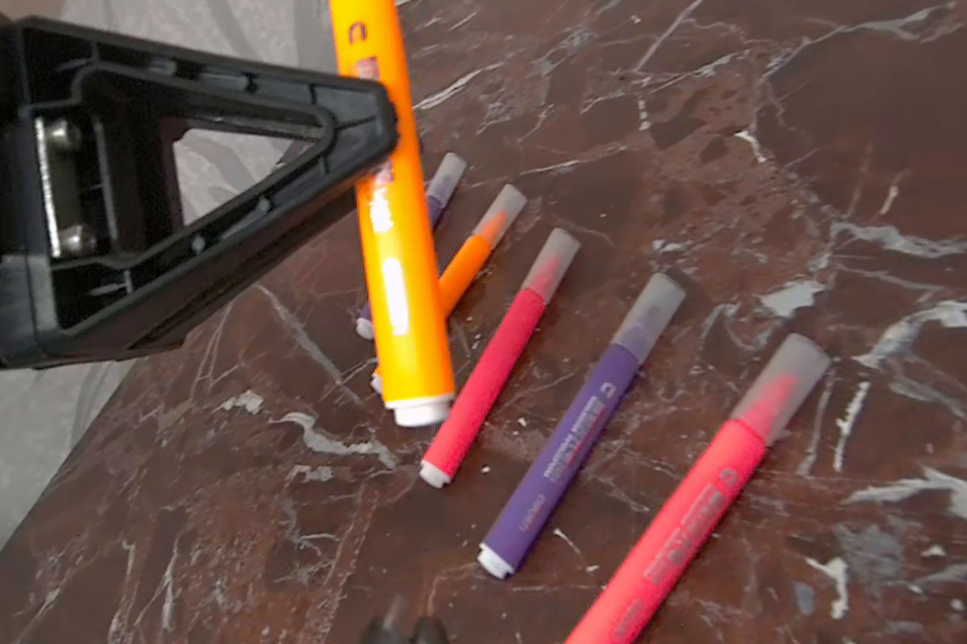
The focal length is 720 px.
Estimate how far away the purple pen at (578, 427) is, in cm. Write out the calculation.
Actual size ~ 13.5 cm
Edge pixels: (490, 572), (670, 278)
Apparent size = sqrt((670 - 490)**2 + (572 - 278)**2) = 345 px
Depth = focal length * actual size / apparent size = 720 * 13.5 / 345 = 28.2 cm
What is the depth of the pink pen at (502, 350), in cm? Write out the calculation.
Actual size ~ 13.5 cm
Edge pixels: (429, 484), (567, 233)
Apparent size = sqrt((567 - 429)**2 + (484 - 233)**2) = 286 px
Depth = focal length * actual size / apparent size = 720 * 13.5 / 286 = 34.0 cm
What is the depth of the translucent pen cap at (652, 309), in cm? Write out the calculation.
Actual size ~ 3.5 cm
Edge pixels: (627, 349), (672, 279)
Apparent size = sqrt((672 - 627)**2 + (349 - 279)**2) = 83 px
Depth = focal length * actual size / apparent size = 720 * 3.5 / 83 = 30.4 cm
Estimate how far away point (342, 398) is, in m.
0.42
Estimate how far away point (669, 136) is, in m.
0.39
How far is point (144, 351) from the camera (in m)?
0.17
